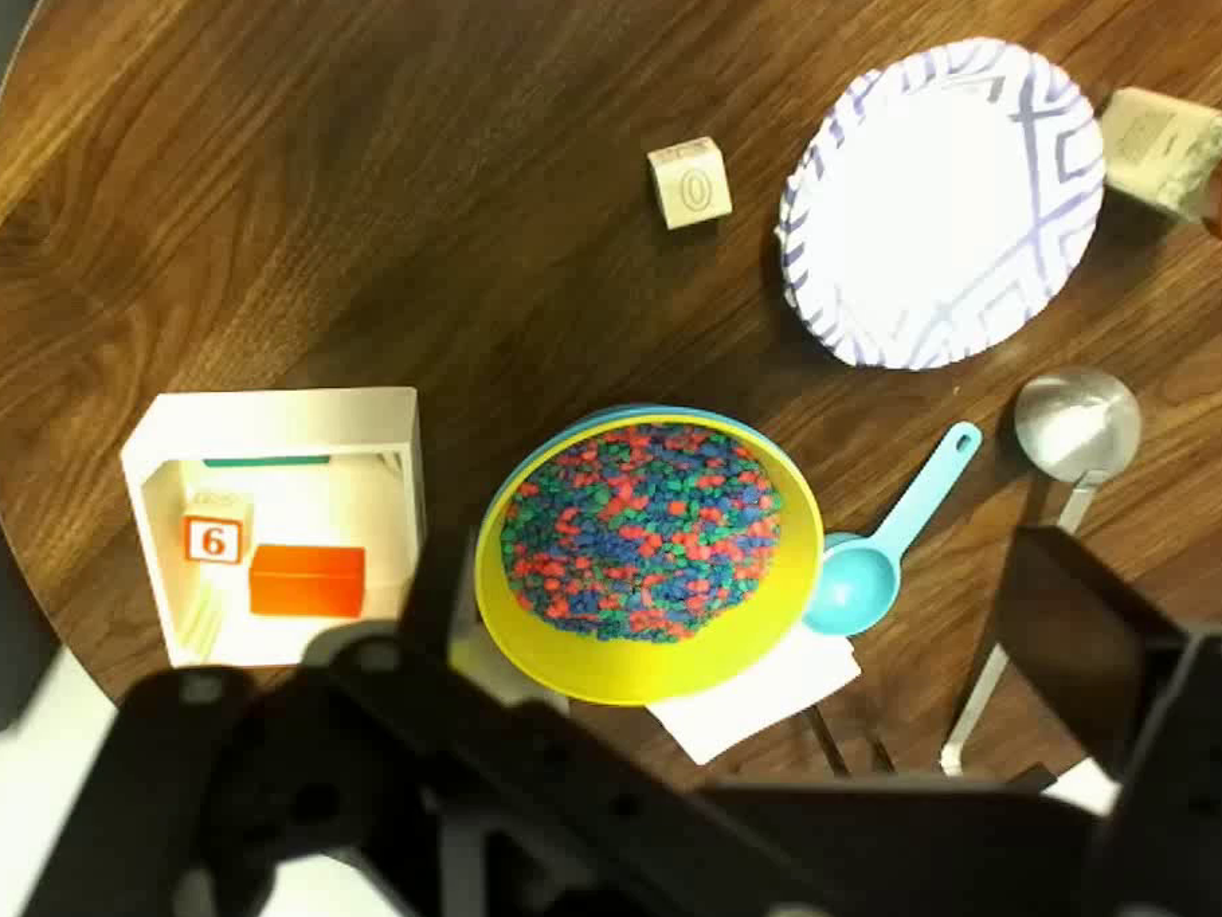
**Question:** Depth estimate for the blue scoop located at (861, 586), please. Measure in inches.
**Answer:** Approx. 22.9 inches.

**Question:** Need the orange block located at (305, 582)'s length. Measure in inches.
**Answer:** Approx. 2.4 inches.

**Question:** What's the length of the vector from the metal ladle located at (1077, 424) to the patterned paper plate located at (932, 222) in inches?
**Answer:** Approx. 5.5 inches.

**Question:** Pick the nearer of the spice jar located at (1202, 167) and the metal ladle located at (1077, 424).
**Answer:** The spice jar.

